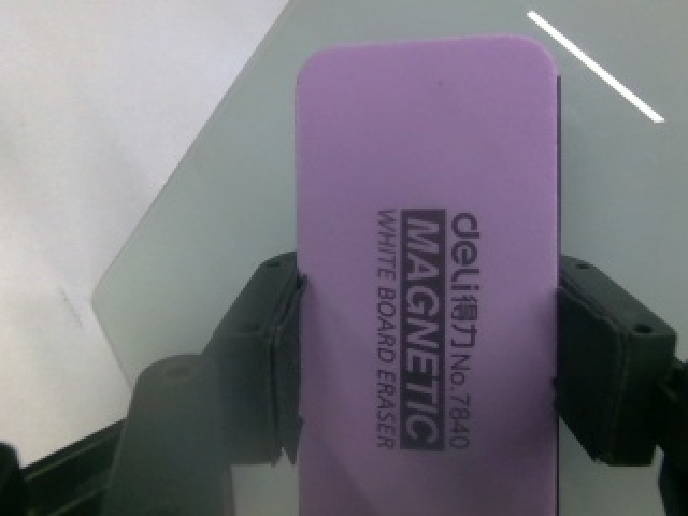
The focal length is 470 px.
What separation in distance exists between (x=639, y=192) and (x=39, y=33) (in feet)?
1.15

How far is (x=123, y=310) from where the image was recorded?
20.2cm

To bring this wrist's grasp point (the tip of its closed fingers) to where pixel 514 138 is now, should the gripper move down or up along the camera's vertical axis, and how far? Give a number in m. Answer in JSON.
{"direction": "up", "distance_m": 0.026}

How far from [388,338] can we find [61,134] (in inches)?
10.21

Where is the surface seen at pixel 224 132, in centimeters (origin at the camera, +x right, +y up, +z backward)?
(-4.1, 4.4, -16.6)

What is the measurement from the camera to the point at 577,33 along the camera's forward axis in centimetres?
11.5

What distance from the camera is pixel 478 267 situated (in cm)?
7.7

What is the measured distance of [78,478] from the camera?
61 millimetres

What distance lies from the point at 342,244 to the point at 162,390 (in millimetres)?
36

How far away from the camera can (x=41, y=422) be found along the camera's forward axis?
18.4 centimetres

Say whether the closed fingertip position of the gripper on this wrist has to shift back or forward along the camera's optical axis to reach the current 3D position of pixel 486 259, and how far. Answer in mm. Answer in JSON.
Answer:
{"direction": "back", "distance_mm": 35}

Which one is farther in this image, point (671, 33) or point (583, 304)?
point (671, 33)

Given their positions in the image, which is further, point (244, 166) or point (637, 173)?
point (244, 166)

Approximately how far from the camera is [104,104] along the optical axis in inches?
11.46

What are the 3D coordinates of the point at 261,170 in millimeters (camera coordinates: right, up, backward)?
(-27, 29, -157)

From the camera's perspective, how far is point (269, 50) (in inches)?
6.05

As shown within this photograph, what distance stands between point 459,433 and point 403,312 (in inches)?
0.87

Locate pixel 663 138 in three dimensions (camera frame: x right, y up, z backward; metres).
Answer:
(0.077, 0.029, -0.106)

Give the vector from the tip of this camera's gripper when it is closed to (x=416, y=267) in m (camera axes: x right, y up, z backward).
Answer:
(-0.005, 0.005, 0.033)

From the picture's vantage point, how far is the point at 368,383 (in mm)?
80

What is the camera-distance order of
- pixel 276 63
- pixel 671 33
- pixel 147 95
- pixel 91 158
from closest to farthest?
pixel 671 33 < pixel 276 63 < pixel 91 158 < pixel 147 95

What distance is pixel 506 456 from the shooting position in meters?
0.08

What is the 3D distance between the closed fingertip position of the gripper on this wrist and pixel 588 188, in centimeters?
5.1

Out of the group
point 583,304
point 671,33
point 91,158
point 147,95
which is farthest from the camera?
point 147,95

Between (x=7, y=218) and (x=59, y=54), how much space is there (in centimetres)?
13.2

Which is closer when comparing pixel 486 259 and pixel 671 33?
pixel 486 259

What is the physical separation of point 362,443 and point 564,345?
0.125ft
